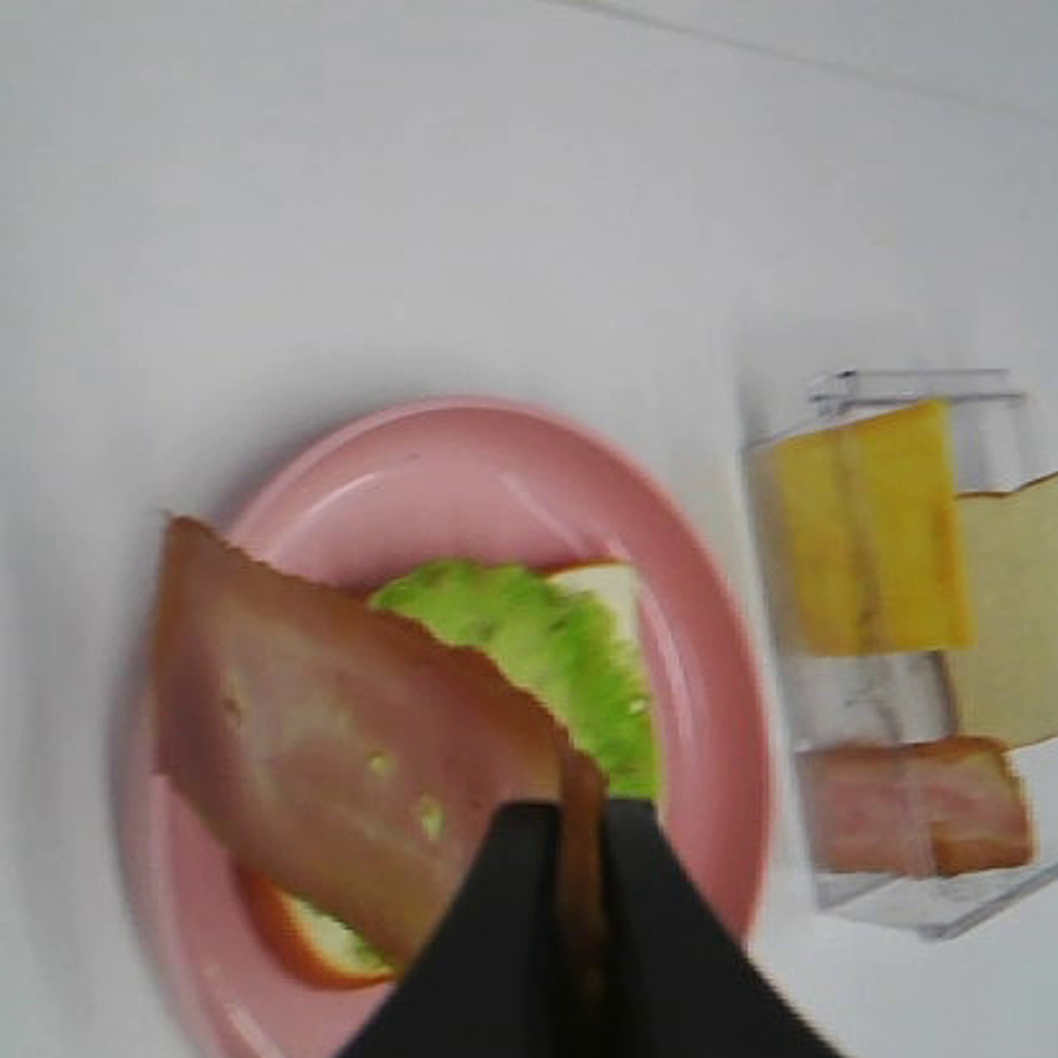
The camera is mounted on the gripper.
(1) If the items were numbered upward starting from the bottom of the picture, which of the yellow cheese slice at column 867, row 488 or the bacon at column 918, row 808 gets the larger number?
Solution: the yellow cheese slice
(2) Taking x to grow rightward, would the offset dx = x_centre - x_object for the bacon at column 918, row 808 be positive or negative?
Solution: negative
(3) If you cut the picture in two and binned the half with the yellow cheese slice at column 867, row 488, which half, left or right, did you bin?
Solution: right
